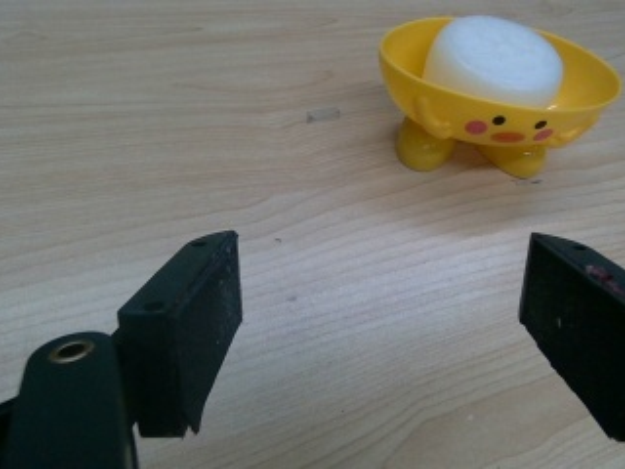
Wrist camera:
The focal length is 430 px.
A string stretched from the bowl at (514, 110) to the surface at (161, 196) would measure 170 mm.
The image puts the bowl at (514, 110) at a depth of 185 mm.
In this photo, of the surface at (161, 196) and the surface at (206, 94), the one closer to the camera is the surface at (161, 196).
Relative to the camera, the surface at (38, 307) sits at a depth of 173 mm.
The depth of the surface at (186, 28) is 288 mm.
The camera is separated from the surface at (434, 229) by 213 mm.
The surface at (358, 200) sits 219 mm from the camera.
